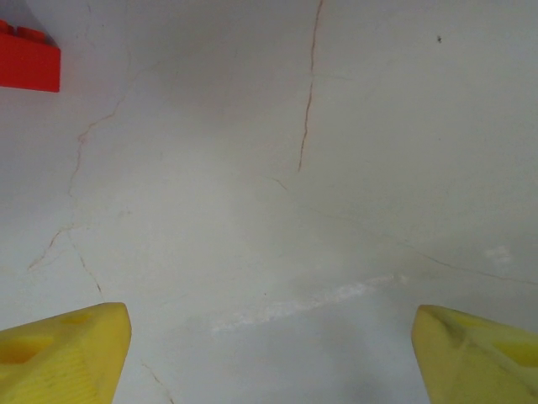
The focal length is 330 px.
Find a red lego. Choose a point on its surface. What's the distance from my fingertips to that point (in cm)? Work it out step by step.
Where the fingertips would meet: pixel (272, 320), depth ≈ 9.4 cm
Red lego: pixel (25, 61), depth ≈ 13.3 cm
Ahead = object depth − fingertip depth = 13.3 − 9.4 = 3.9 cm
Right of the fingertips ≈ -10.0 cm
Down from the fingertips ≈ -9.1 cm
Distance = √(ahead² + right² + down²) = √(3.9² + (-10.0)² + (-9.1)²) = 14.1 cm
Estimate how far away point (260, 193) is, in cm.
13.7
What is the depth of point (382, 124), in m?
0.120
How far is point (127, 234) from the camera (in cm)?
15.8
